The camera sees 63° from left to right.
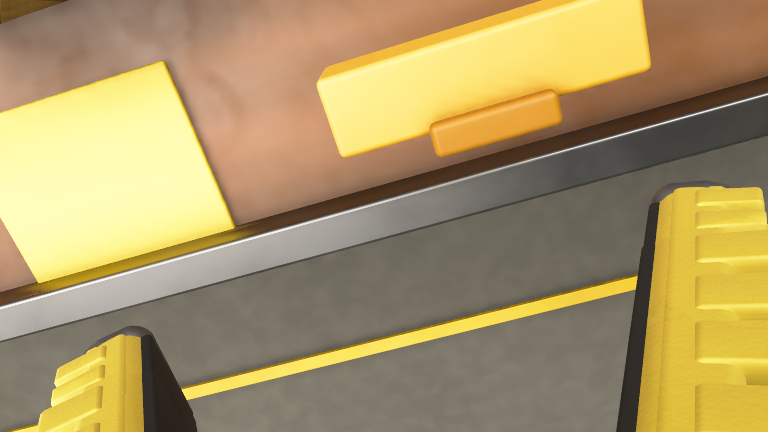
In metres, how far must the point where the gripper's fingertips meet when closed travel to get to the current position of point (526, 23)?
0.085

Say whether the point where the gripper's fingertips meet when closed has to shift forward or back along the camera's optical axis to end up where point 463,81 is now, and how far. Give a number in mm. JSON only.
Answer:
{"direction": "forward", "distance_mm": 35}

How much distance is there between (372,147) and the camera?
7.16 inches

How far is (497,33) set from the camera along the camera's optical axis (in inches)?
6.65

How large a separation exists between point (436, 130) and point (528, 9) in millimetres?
43

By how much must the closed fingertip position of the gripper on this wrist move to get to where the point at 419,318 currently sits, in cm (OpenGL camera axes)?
(7.0, -19.2, -118.0)

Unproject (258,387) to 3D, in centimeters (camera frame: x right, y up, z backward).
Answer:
(-27.6, -37.8, -139.3)

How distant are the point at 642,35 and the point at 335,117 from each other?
8.6 cm

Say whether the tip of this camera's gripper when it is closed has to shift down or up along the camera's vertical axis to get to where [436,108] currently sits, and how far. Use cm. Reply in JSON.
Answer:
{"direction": "up", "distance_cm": 5.2}

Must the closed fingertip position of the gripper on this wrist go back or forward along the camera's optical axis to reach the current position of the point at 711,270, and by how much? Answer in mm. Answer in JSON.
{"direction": "back", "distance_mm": 44}

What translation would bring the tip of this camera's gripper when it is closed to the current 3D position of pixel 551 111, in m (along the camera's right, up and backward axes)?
(0.041, 0.050, -0.032)

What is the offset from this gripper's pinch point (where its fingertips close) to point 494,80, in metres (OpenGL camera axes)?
(0.026, 0.059, -0.035)

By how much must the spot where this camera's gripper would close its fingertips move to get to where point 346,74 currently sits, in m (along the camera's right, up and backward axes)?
(-0.015, 0.061, -0.036)

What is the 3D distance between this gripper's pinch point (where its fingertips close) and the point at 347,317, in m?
1.200

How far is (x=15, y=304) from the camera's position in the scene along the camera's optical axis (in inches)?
12.23

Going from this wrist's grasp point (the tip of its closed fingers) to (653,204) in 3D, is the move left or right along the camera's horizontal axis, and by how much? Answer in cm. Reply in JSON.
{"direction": "right", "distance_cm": 4.8}

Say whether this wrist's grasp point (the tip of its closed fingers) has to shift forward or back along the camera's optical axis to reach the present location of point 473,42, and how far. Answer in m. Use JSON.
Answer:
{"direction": "forward", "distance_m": 0.031}

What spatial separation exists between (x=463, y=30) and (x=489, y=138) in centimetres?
3.2

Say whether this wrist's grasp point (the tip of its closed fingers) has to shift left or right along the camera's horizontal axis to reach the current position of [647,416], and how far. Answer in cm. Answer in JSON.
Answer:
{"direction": "right", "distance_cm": 2.7}

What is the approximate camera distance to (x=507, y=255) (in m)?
1.260
